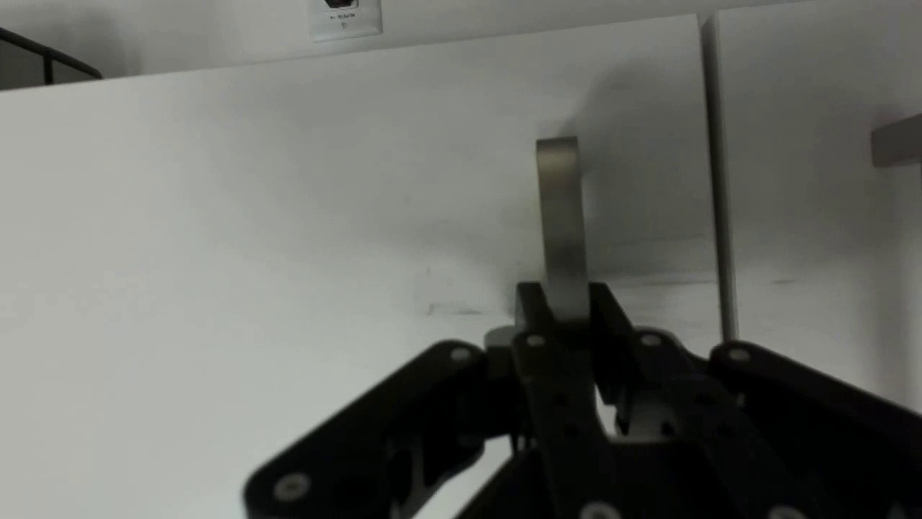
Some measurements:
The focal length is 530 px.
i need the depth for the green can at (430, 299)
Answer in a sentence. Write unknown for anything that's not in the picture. unknown
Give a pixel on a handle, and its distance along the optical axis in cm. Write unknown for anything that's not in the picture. (563, 220), 14.9 cm
